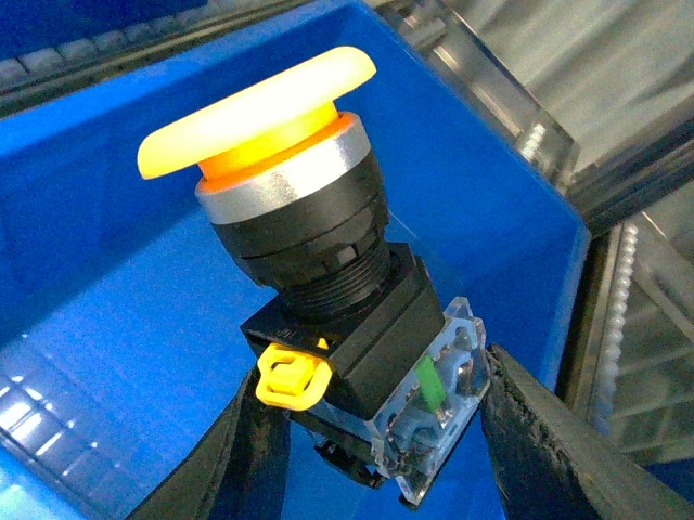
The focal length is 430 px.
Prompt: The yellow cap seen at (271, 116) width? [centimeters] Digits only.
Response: 1.1

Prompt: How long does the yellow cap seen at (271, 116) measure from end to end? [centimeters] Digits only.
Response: 4.3

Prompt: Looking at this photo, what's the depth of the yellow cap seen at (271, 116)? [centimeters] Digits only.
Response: 6.5

